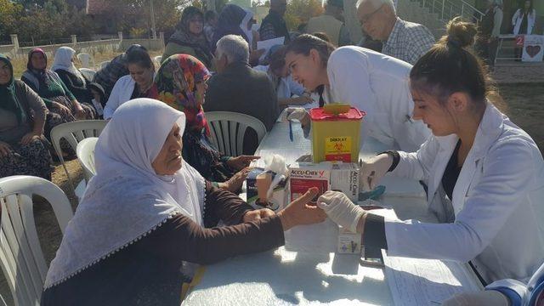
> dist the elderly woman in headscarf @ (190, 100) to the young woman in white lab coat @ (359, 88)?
0.79 m
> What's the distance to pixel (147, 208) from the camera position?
1.58 m
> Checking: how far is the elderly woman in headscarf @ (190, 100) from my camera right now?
2.60 m
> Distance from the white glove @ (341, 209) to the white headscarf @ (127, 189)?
0.62 m
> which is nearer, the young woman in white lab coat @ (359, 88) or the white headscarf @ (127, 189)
the white headscarf
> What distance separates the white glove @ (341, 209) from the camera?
1.60 m
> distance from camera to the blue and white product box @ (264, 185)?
1.83 m
